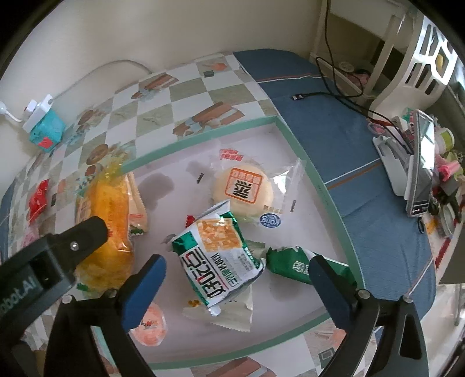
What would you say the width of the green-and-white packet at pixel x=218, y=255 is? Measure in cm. 5.1 centimetres.
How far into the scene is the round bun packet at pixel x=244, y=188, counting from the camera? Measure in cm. 14.8 centimetres.
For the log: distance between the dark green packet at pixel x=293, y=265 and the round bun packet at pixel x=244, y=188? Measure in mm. 75 millimetres.
